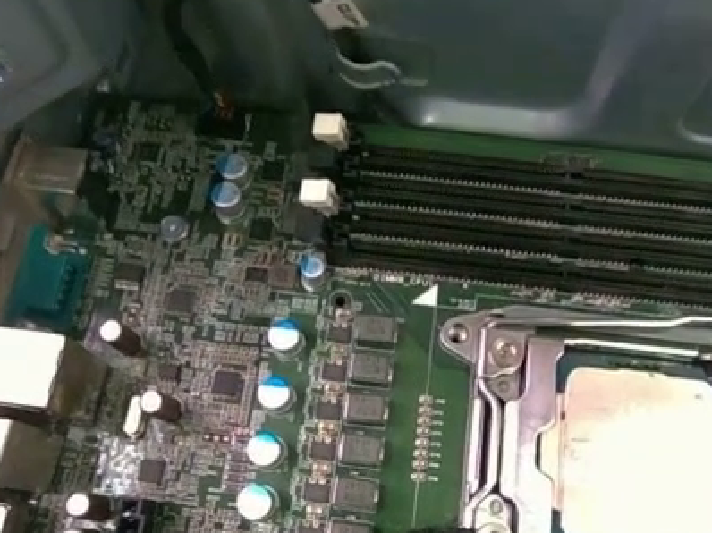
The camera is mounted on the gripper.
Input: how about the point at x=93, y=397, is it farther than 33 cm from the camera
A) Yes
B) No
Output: B)
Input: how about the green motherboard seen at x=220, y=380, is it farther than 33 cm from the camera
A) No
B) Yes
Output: A)
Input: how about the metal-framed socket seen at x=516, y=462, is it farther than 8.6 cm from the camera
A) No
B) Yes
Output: B)
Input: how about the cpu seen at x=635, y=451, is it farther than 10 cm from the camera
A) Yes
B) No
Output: A)
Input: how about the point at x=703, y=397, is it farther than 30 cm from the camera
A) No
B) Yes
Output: A)
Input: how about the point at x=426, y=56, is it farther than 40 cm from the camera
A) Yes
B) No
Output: B)
